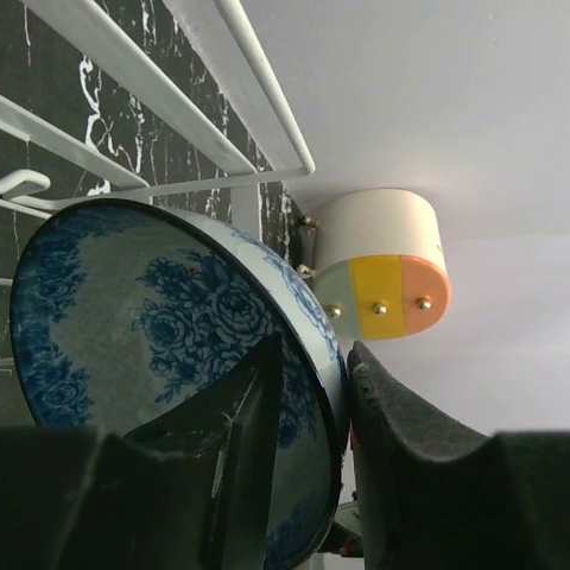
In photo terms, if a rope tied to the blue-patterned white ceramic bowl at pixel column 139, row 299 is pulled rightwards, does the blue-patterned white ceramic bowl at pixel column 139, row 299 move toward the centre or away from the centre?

toward the centre

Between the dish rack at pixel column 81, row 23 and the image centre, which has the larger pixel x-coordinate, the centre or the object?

the centre

